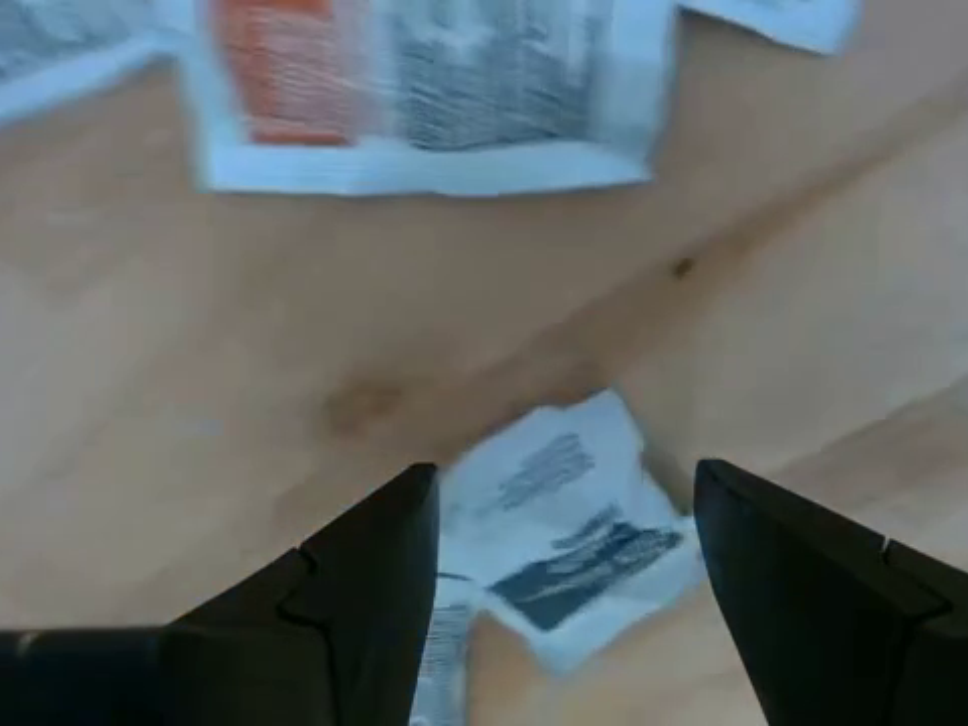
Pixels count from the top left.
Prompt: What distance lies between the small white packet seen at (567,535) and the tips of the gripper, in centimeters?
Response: 2cm

